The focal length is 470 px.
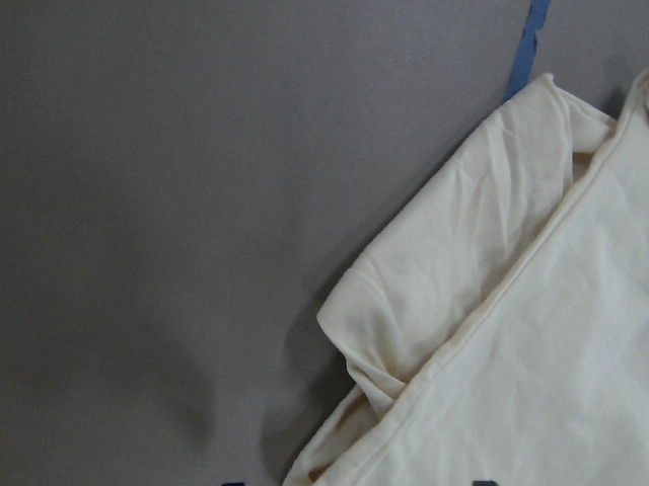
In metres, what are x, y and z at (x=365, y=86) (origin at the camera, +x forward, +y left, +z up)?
(0.185, -0.016, 0.063)

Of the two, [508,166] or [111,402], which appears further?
[508,166]

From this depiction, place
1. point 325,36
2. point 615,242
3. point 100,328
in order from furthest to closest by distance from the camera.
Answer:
point 615,242
point 325,36
point 100,328

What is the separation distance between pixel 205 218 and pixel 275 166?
3.2 centimetres

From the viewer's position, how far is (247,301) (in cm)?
16.9

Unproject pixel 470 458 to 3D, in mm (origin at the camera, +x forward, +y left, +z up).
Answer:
(182, -56, -82)

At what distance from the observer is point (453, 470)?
0.179m

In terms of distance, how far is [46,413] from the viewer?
5.80 inches

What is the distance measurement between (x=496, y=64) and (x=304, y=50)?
0.087 meters

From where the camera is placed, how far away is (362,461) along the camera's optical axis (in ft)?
0.517

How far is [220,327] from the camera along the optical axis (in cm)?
16.6

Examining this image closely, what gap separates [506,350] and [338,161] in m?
0.100

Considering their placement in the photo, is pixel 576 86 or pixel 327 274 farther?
pixel 576 86

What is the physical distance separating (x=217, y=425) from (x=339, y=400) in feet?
0.151

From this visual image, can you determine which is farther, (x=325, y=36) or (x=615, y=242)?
(x=615, y=242)

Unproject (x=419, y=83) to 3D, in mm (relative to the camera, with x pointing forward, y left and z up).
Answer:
(193, -38, 66)

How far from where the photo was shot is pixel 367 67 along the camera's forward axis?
185 mm

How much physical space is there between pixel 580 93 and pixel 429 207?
0.344 feet

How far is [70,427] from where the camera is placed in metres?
0.150

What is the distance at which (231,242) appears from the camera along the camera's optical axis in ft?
0.549

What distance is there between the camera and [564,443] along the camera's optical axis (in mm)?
202

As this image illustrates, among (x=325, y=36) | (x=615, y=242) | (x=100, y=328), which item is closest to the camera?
(x=100, y=328)
